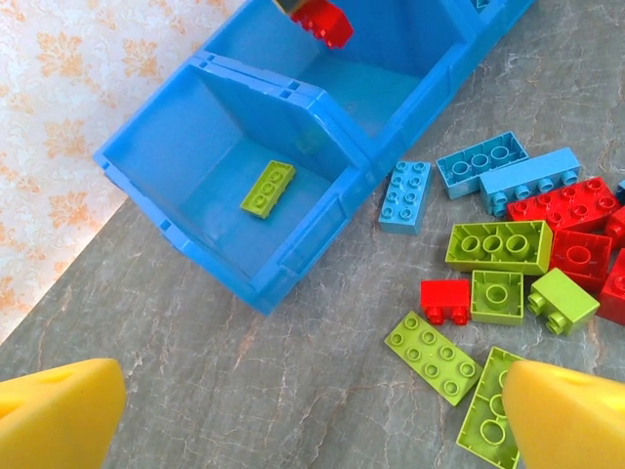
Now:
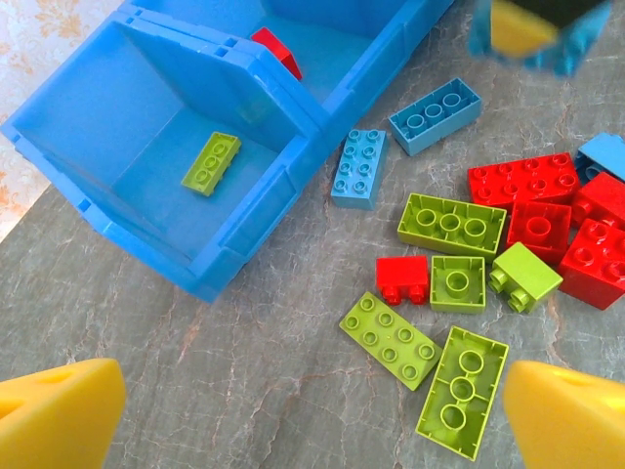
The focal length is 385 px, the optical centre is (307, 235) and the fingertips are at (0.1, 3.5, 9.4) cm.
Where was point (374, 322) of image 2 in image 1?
[418, 340]
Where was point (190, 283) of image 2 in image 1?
[251, 297]
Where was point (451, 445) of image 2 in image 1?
[491, 458]
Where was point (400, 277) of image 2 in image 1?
[443, 299]
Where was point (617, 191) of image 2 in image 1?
out of view
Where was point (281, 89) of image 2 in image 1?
[337, 126]
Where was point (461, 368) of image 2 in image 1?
[501, 387]
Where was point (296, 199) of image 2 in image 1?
[346, 224]
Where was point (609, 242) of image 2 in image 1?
out of view
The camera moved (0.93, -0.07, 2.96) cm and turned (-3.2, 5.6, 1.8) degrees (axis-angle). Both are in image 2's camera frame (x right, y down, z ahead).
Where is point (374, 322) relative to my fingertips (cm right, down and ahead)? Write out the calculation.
Match in image 1: (418, 340)
Lens distortion: small
With the camera's turn undone = (418, 340) rotated by (3.2, -5.6, -1.8) degrees = (380, 312)
Shift in y = 312 − 322 = -10 px
Pixels from centre = 312 − 235 = 77 px
Depth = (focal length × move down − pixels from centre × move ahead) / shift = (385 × (-0.07) − 77 × 2.96) / (-10) = (-26.95 − 227.92) / (-10) = -254.87 / (-10) = 25.5 cm
Right of the camera = (x − centre x) × depth / focal length = (374 − 307) × 25.5 / 385 = 4.4 cm
Down from the camera = (y − centre y) × depth / focal length = (322 − 235) × 25.5 / 385 = 5.8 cm
Offset = (right, down, depth) − fingertips = (4.4, 5.8, 25.5) − (0.1, 3.5, 9.4) = (4.3, 2.3, 16.1) cm
Between the fingers? no
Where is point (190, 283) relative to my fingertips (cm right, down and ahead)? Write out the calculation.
Match in image 1: (251, 297)
Lens distortion: small
With the camera's turn undone = (251, 297) rotated by (3.2, -5.6, -1.8) degrees = (214, 278)
Shift in x = 214 − 190 = 24 px
Pixels from centre = 214 − 307 = -93 px
Depth = (focal length × move right − pixels from centre × move ahead) / shift = (385 × 0.93 − (-93) × 2.96) / 24 = (358.05 − (-275.28)) / 24 = 633.33 / 24 = 26.4 cm
Right of the camera = (x − centre x) × depth / focal length = (190 − 307) × 26.4 / 385 = -8.0 cm
Down from the camera = (y − centre y) × depth / focal length = (283 − 235) × 26.4 / 385 = 3.3 cm
Offset = (right, down, depth) − fingertips = (-8.0, 3.3, 26.4) − (0.1, 3.5, 9.4) = (-8.1, -0.2, 17.0) cm
Between the fingers? no
